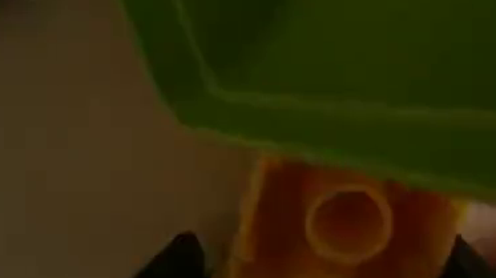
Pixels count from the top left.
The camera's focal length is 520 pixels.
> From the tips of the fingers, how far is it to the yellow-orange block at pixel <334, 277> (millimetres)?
Approximately 20mm.
